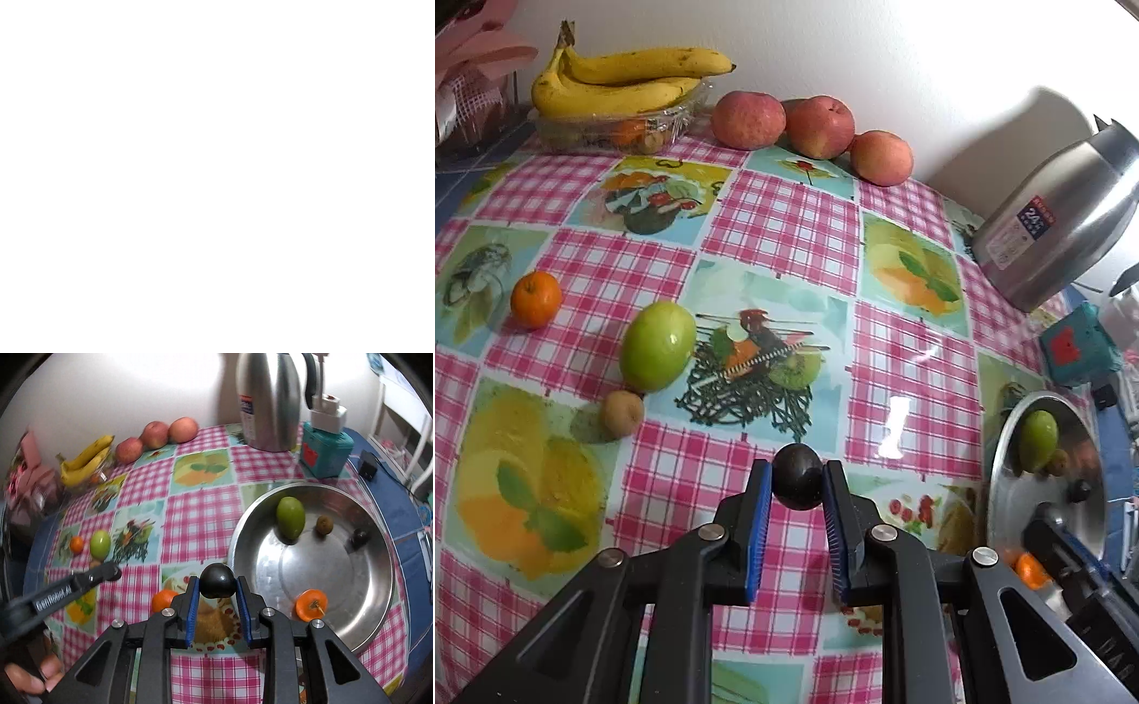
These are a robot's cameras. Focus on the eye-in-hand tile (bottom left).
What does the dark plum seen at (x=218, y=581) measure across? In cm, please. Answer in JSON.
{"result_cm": 2.6}
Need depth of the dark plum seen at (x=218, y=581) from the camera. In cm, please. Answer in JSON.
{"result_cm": 11.0}
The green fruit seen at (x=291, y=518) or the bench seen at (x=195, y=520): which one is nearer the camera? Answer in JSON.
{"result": "green fruit"}
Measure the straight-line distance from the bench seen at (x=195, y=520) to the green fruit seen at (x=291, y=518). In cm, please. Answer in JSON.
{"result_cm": 13.5}
